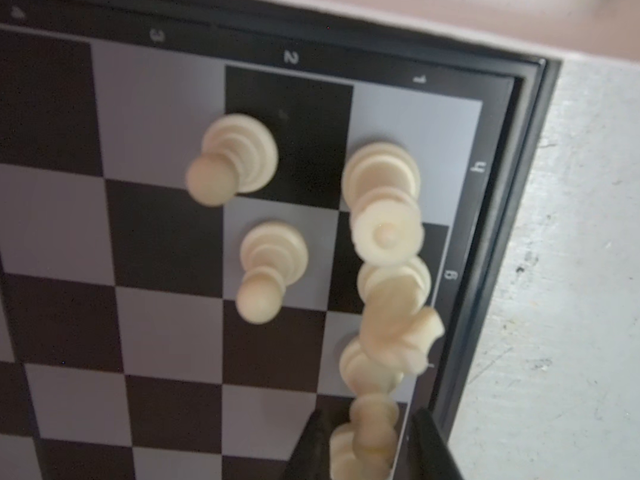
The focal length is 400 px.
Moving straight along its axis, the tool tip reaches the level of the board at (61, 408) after 21mm.
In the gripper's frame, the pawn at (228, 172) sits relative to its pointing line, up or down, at 62mm up.
